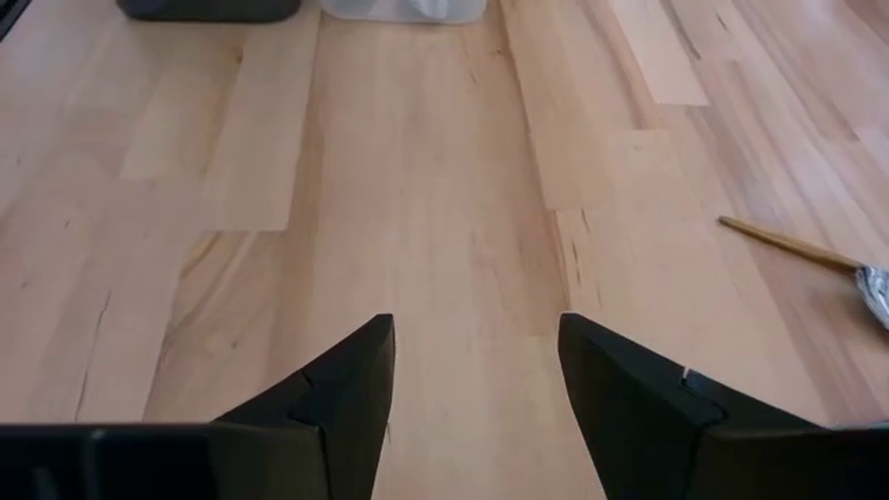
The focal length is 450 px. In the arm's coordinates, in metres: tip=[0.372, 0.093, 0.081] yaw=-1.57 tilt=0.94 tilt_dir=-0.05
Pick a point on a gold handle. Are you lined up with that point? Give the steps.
Gold handle: at (788, 243)
Going straight down, the gripper lands at: (450, 421)
Error right in the image ≈ 0.194 m
Error up in the image ≈ 0.101 m
Image right, in the arm's axes = (cos(yaw), sin(yaw)) = (cos(-1.57), sin(-1.57)) = (0.001, -1.000)
Image up, in the arm's axes = (-sin(yaw), cos(yaw)) = (1.000, 0.001)
Move = error right × image right + error up × image up = 0.194 × (0.001, -1.000) + 0.101 × (1.000, 0.001) = (0.101, -0.194) m
Target = tip + move = (0.372, 0.093) + (0.101, -0.194) = (0.473, -0.101) m
Distance to move = √(0.101² + (-0.194)²) = 0.219 m
Lined up (within 0.02 m)? 0.219 ≥ 0.02, so no
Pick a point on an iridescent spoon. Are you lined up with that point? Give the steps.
Iridescent spoon: at (871, 277)
Going straight down, the gripper lands at: (450, 421)
Error right in the image ≈ 0.213 m
Error up in the image ≈ 0.071 m
Image right, in the arm's axes = (cos(yaw), sin(yaw)) = (cos(-1.57), sin(-1.57)) = (0.001, -1.000)
Image up, in the arm's axes = (-sin(yaw), cos(yaw)) = (1.000, 0.001)
Move = error right × image right + error up × image up = 0.213 × (0.001, -1.000) + 0.071 × (1.000, 0.001) = (0.071, -0.213) m
Target = tip + move = (0.372, 0.093) + (0.071, -0.213) = (0.443, -0.120) m
Distance to move = √(0.071² + (-0.213)²) = 0.225 m
Lined up (within 0.02 m)? 0.225 ≥ 0.02, so no
